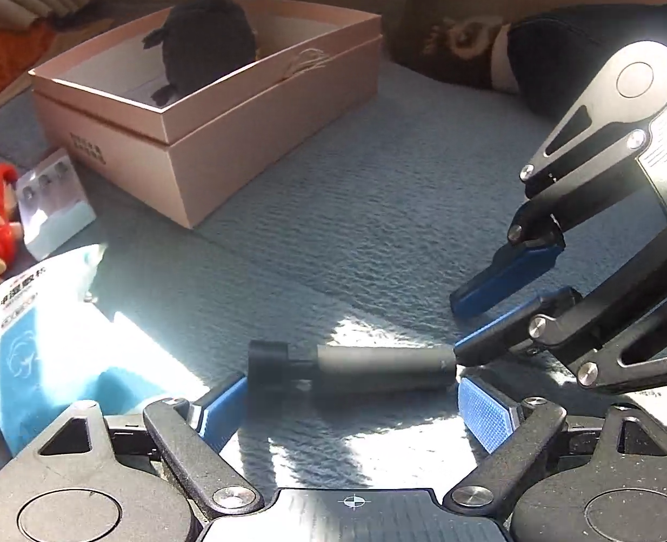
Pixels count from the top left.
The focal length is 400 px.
**Question:** How far does the dark grey cylindrical handle at (373, 366) sit from the black plush at (207, 41)?
**Answer:** approximately 25.3 cm

**Question:** Depth reading at the black plush at (207, 41)?
**Answer:** approximately 25.2 cm

**Question:** Which is further into the scene, the pink open box at (222, 140) or the dark grey cylindrical handle at (373, 366)?
**Answer:** the pink open box

**Question:** Which is further off, the spot at pixel (148, 227) or the spot at pixel (416, 42)?
**Answer:** the spot at pixel (416, 42)

